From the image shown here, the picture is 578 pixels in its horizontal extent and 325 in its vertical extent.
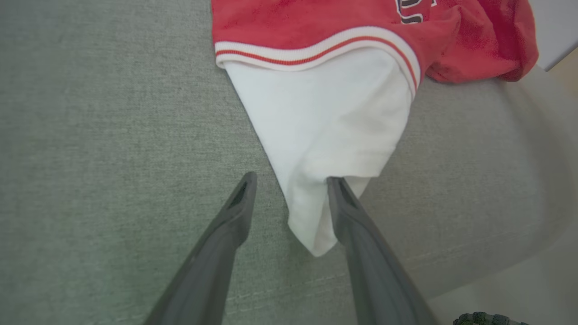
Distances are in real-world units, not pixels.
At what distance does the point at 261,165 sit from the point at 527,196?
0.757 ft

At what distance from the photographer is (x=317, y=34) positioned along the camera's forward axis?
141 mm

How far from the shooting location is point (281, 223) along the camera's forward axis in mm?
113

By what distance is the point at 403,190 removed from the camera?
0.459 ft

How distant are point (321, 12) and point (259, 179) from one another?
129 mm

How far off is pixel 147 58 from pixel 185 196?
0.085m

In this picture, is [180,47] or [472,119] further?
[472,119]

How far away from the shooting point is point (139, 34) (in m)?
0.125

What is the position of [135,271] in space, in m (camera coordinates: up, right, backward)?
(-0.041, -0.064, -0.088)

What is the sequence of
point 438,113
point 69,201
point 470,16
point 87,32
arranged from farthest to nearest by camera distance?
1. point 470,16
2. point 438,113
3. point 87,32
4. point 69,201

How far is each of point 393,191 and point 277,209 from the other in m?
0.076

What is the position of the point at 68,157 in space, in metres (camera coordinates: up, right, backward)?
(0.007, -0.098, -0.092)

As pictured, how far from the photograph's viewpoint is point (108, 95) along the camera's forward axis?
0.348ft

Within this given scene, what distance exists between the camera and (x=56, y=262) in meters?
0.081

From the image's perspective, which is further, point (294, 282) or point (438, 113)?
point (438, 113)

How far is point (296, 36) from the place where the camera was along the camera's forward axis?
0.143 m

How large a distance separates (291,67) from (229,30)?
0.152 ft

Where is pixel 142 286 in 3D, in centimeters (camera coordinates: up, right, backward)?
(-4.8, -6.0, -8.7)

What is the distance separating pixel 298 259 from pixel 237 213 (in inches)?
1.73

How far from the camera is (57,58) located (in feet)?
0.346

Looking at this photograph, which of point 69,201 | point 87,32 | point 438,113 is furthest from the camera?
point 438,113

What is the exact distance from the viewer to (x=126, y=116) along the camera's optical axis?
0.105m

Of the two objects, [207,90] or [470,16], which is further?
[470,16]
